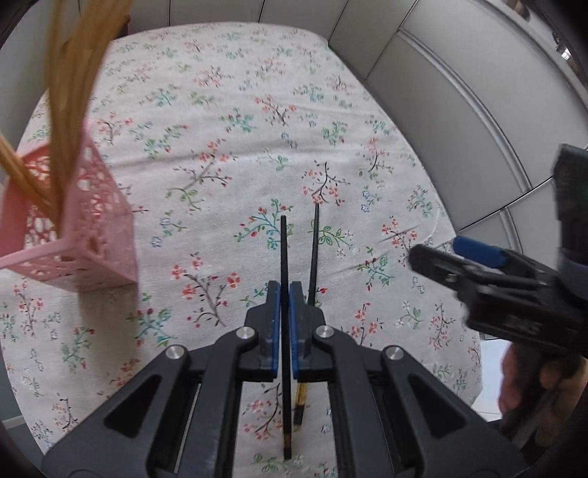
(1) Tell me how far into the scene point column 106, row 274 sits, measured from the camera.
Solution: About 107mm
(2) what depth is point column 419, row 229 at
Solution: About 235mm
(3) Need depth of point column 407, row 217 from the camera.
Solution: About 235mm
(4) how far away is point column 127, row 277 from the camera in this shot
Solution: About 129mm
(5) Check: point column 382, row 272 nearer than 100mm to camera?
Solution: Nope
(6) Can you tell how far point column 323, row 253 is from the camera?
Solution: About 193mm
